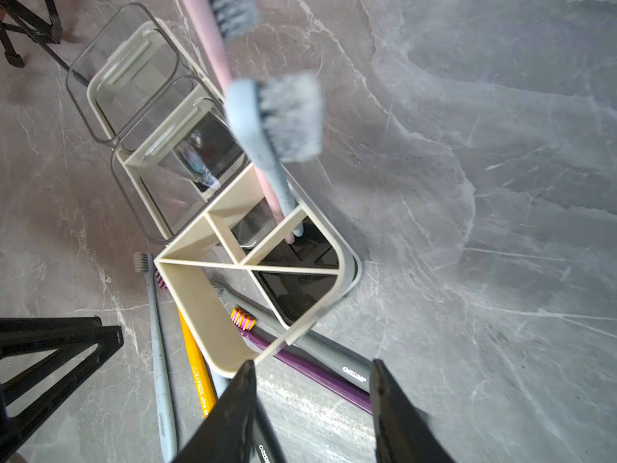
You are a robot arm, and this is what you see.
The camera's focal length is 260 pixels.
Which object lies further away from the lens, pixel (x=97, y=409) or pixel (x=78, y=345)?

Pixel (x=97, y=409).

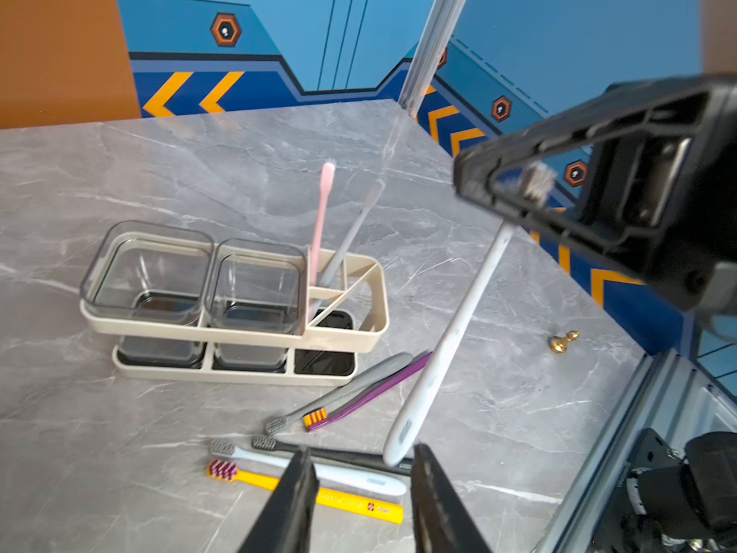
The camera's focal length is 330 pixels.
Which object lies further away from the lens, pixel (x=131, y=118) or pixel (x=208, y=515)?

Pixel (x=131, y=118).

